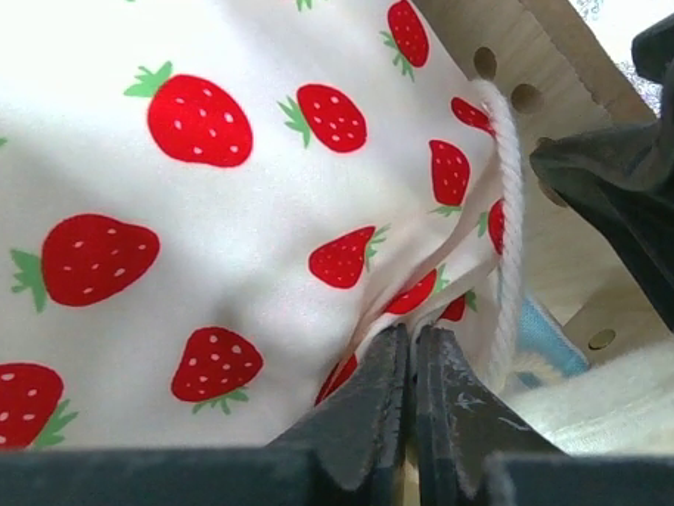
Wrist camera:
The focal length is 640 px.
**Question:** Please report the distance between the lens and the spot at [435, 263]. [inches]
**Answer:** Close to 5.7 in.

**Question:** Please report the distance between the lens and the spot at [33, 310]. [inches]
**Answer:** Close to 4.2 in.

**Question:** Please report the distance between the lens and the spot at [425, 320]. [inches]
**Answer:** Close to 5.7 in.

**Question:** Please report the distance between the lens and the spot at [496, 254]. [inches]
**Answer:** Close to 5.9 in.

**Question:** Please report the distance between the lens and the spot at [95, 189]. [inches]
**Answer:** Close to 4.2 in.

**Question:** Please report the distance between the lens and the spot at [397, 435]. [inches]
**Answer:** Close to 3.3 in.

